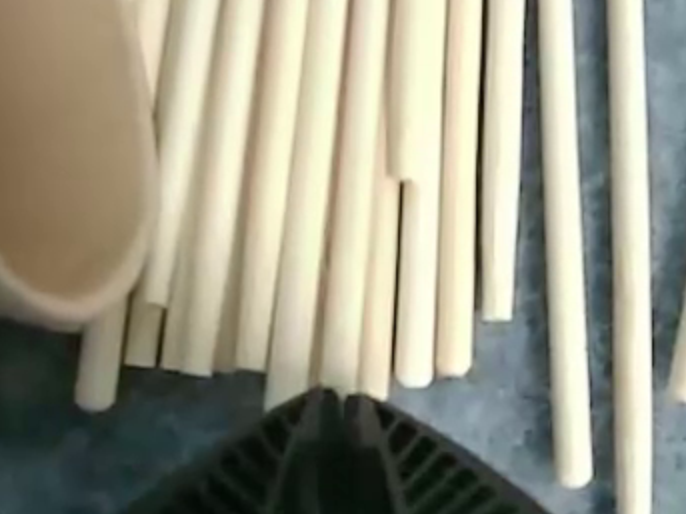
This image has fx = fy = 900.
1. Which lies at a shorter distance from the camera: the surface at 409,81 or the surface at 185,483? Tell me briefly.
Should be the surface at 185,483.
2. does the surface at 541,85 sit further than 3.4 in away from the lens
Yep.
3. How far back from the lens is the surface at 407,235? (in inches) No need to be exact. Answer in a sentence.
It's roughly 6 in from the lens.
4. Looking at this photo, what's the depth of the surface at 77,365? (in inches) No need to be exact. Tell me briefly.
Looks like 6 in.
5. What distance separates the surface at 369,195 from the camera? (in inches) No need to be exact. Answer in a sentence.
The camera is 6 in from the surface at 369,195.
6. What's the range from the camera to the surface at 199,251? (in inches) No need to be exact. Answer in a sentence.
It's roughly 6 in from the lens.
